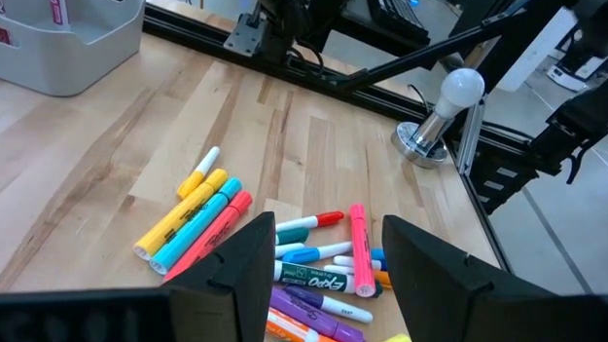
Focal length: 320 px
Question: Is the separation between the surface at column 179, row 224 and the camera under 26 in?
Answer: Yes

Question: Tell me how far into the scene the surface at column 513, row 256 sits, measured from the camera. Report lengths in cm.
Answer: Maybe 174.8 cm.

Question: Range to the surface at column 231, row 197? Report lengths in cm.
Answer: 32.3 cm from the camera.

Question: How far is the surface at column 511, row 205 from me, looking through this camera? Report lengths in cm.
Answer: I'd estimate 212.2 cm.

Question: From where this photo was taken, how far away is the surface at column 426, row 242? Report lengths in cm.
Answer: Roughly 8.3 cm.

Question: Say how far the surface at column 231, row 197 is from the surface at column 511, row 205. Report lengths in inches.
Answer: Around 92.1 in.

